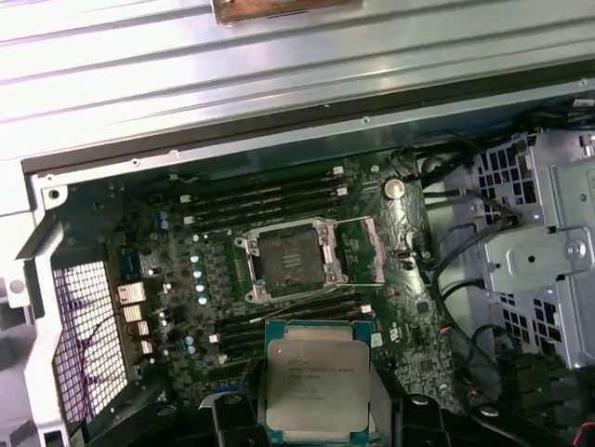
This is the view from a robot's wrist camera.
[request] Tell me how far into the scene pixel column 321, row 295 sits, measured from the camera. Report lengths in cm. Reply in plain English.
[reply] From the viewpoint of this photo, pixel column 321, row 295 is 36.8 centimeters away.
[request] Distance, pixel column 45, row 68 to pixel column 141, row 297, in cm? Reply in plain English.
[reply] Between pixel column 45, row 68 and pixel column 141, row 297, the distance is 25.9 centimeters.
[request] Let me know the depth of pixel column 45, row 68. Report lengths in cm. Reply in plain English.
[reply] From the lens, pixel column 45, row 68 is about 37.4 centimeters away.
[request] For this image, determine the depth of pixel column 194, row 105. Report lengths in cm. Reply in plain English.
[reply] Relative to the camera, pixel column 194, row 105 sits at a depth of 38.9 centimeters.
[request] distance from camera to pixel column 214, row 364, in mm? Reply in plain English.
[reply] Along the camera's viewing axis, pixel column 214, row 364 is 366 millimeters out.
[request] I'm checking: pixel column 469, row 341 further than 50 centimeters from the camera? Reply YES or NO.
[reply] NO
